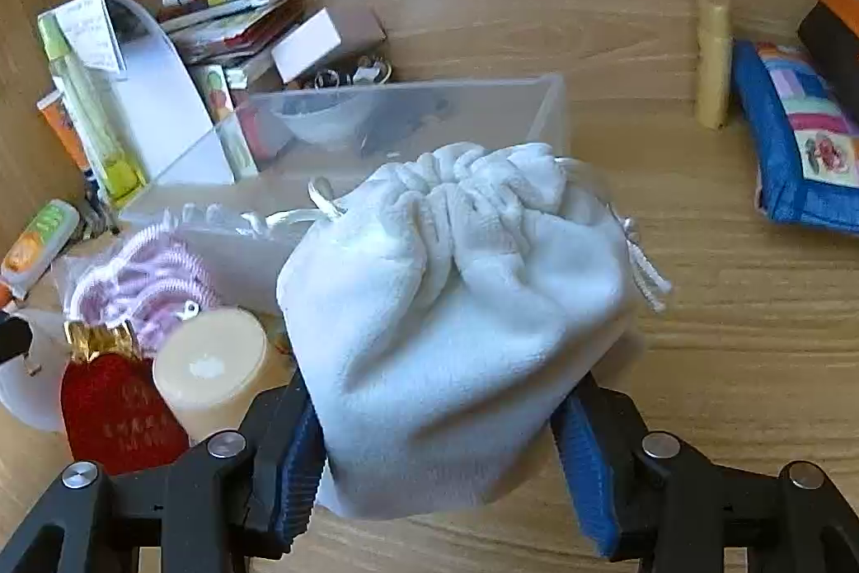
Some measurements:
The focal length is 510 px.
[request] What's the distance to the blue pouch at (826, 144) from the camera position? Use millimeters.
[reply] 217 millimeters
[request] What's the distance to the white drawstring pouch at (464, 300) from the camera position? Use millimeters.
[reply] 85 millimeters
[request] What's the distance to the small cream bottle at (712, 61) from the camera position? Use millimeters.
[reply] 317 millimeters
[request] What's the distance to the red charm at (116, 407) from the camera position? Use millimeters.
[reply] 204 millimeters
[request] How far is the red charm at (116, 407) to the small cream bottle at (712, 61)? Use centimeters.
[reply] 42.8 centimeters
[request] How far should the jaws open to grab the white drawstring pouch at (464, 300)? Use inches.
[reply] 2.5 inches
